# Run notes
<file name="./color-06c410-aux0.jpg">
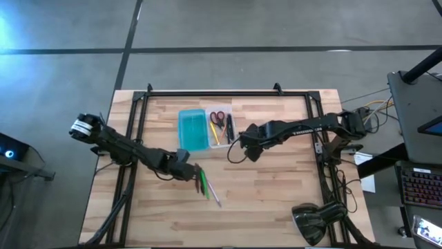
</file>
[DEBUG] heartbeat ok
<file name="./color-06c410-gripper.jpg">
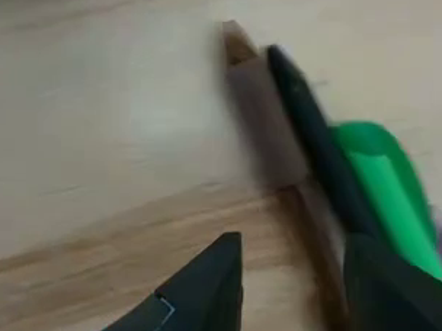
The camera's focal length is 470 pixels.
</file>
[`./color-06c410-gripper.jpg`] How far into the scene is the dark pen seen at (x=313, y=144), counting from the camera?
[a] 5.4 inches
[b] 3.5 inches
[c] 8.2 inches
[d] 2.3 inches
a
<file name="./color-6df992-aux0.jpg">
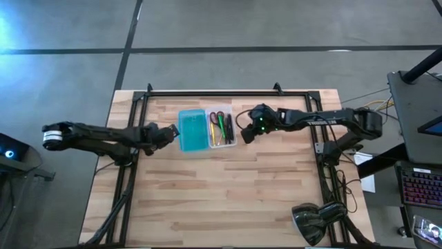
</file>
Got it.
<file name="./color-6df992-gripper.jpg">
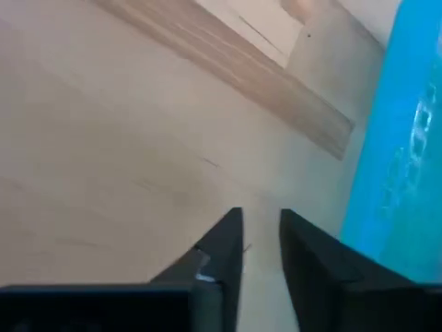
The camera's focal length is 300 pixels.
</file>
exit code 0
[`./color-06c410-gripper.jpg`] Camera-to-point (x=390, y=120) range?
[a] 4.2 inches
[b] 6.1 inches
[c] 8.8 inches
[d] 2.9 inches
b
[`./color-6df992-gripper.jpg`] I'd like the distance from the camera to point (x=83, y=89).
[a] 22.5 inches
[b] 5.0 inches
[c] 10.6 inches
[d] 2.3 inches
b
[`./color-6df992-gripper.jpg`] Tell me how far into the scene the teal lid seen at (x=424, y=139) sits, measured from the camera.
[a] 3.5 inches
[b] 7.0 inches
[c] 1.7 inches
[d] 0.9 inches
b
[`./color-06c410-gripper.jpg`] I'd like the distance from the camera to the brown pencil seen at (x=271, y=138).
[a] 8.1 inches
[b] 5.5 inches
b
